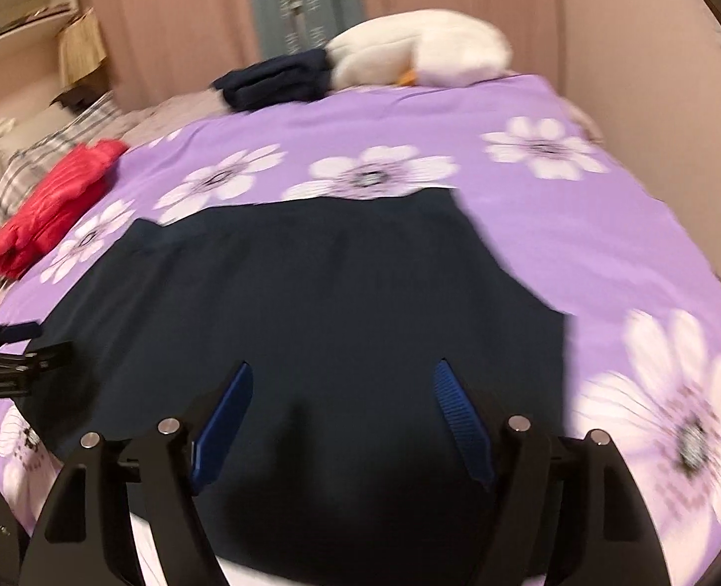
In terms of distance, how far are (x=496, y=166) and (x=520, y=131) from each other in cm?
19.9

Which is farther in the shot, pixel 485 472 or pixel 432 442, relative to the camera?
pixel 432 442

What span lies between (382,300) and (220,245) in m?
0.18

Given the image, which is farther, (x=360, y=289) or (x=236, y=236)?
(x=236, y=236)

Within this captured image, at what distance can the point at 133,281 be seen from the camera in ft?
0.90

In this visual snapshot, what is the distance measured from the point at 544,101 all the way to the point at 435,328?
2.144 feet

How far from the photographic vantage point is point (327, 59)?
0.60 metres

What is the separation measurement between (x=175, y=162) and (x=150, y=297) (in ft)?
1.80

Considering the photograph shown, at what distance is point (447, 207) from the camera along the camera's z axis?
0.915 ft

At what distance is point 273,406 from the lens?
164 millimetres

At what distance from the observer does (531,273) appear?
240 mm

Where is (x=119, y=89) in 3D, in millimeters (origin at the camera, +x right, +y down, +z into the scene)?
(-1342, -1142, 1012)

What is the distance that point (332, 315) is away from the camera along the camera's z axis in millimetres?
202

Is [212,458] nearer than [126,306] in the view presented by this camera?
Yes

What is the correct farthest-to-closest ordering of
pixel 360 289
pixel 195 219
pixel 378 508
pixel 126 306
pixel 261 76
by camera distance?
pixel 261 76
pixel 195 219
pixel 126 306
pixel 360 289
pixel 378 508

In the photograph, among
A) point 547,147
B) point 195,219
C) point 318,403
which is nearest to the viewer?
point 318,403

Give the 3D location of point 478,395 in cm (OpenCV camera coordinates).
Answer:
(3.8, 3.3, 8.9)

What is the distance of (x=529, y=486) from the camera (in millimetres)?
51

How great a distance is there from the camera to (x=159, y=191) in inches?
20.50

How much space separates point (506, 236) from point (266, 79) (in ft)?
2.01

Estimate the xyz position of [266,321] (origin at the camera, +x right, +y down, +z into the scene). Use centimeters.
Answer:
(-6.5, 2.0, 20.6)

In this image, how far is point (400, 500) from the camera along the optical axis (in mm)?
124

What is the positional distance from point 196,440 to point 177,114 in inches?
51.03
